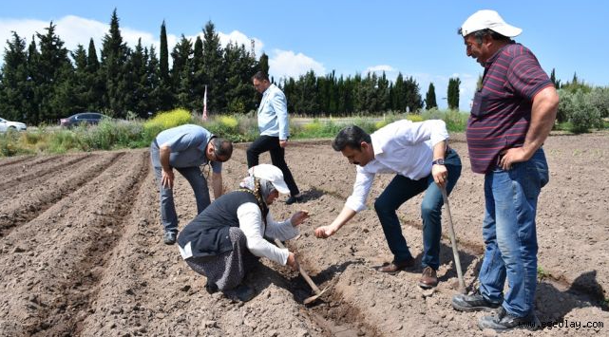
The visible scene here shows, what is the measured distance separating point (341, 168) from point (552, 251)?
555 centimetres

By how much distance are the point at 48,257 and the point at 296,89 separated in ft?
103

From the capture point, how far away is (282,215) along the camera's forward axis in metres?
6.40

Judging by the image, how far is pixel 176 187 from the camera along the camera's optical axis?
8456 millimetres

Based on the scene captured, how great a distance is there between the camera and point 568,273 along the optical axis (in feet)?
13.6

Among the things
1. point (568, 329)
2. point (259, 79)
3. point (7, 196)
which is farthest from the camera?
point (7, 196)

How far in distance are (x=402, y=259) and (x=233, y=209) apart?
5.02 feet

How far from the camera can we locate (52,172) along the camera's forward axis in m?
11.3

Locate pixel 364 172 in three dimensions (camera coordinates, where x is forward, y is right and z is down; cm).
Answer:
(379, 46, 3)

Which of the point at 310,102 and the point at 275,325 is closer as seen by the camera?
the point at 275,325

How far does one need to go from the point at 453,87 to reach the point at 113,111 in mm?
23539

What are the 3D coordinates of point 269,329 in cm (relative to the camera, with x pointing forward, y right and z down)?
(322, -23, 104)

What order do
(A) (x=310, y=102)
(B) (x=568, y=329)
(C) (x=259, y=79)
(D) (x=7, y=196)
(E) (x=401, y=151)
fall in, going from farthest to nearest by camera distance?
(A) (x=310, y=102), (D) (x=7, y=196), (C) (x=259, y=79), (E) (x=401, y=151), (B) (x=568, y=329)

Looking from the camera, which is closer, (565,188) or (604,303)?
(604,303)

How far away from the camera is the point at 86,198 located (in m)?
7.74

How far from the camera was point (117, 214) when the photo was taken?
6820mm

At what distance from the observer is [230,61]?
33810mm

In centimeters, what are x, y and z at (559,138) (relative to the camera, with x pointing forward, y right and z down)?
(1633, 836, -100)

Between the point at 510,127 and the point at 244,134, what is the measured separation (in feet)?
53.5

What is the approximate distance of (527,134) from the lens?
2671mm

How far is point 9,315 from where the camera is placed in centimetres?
360

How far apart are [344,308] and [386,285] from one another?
367 millimetres

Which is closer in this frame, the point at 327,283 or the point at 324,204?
the point at 327,283
